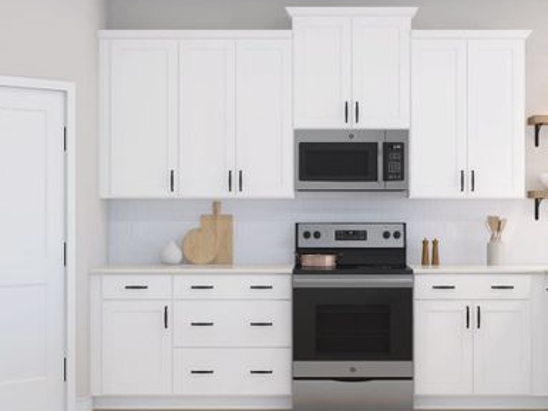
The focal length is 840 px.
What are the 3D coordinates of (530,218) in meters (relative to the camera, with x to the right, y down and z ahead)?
(1.94, 0.10, 6.26)

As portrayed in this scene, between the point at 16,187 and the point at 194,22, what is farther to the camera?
the point at 194,22

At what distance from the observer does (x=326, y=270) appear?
573cm

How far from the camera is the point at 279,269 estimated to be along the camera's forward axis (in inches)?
226

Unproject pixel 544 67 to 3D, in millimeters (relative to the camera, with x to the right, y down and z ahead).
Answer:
(2041, -1040, 6239)

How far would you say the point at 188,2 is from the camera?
6434 millimetres

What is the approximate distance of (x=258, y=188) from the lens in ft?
19.7

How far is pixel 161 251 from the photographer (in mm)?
6334

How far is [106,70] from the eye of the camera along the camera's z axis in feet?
19.9

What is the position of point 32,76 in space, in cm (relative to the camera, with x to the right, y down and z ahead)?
(-153, -82, 547)

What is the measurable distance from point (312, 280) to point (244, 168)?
97cm

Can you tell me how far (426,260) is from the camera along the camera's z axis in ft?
20.1

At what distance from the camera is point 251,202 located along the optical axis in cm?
637

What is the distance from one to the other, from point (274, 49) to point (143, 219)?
1.62m

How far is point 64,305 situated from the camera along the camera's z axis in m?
5.62

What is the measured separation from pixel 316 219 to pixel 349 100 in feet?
3.16

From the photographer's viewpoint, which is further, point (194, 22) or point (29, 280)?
point (194, 22)

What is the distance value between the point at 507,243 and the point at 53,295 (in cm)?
327

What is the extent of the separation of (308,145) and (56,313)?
2.04 metres

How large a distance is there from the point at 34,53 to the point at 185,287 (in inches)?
71.1
